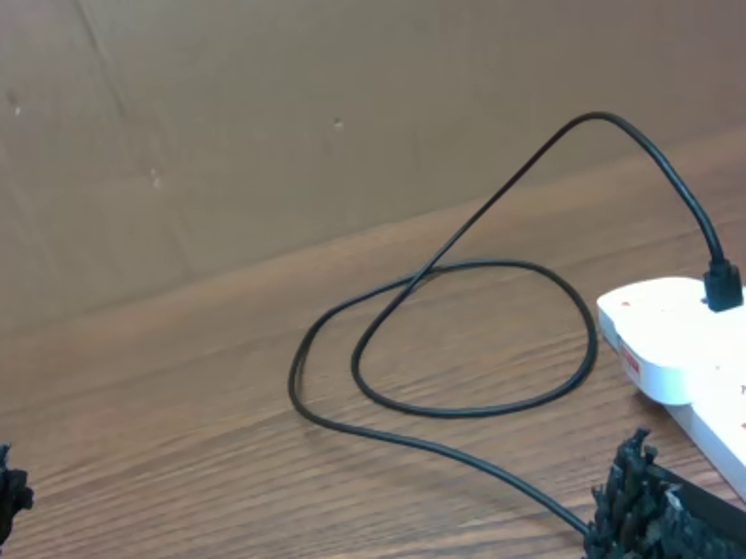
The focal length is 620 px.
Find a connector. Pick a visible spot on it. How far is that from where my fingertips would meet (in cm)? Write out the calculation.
Where the fingertips would meet: at (306, 483), depth ~ 9.5 cm
Connector: at (722, 278), depth ~ 27.4 cm
Ahead = object depth - fingertip depth = 27.4 - 9.5 = 17.9 cm
Right of the fingertips ~ 18.7 cm
Down from the fingertips ~ -2.6 cm
Distance = sqrt(ahead**2 + right**2 + down**2) = sqrt(17.9**2 + 18.7**2 + (-2.6)**2) = 26.0 cm
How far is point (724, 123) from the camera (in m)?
0.580
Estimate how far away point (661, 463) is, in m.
0.286
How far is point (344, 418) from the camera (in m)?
0.385
